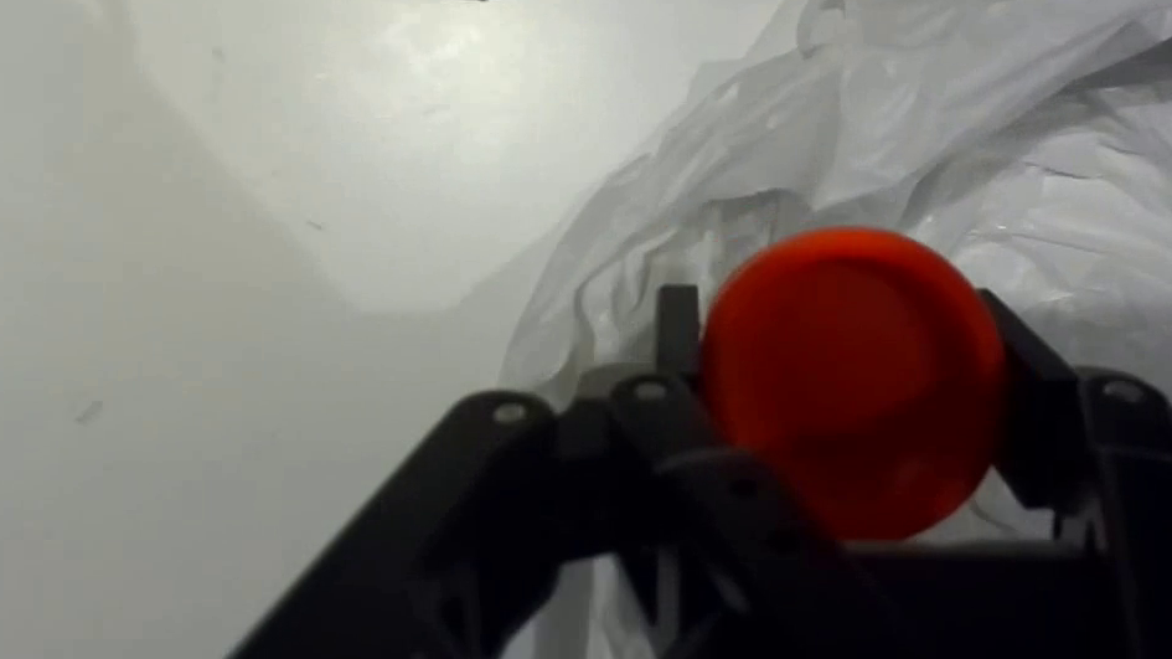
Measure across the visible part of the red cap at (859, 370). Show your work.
Physical size: about 4.9 cm
Edges: (743, 267), (981, 478)
Size in pixels = sqrt((981 - 743)^2 + (478 - 267)^2) = 318 px
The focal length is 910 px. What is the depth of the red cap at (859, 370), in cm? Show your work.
Distance = focal length * physical size / size in pixels = 910 * 4.9 / 318 = 14.0 cm
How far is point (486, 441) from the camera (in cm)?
11.1
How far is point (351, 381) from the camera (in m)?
0.288
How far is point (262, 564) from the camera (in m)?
0.291
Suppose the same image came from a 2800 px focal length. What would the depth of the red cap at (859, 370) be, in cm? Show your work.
Distance = focal length * physical size / size in pixels = 2800 * 4.9 / 318 = 43.1 cm
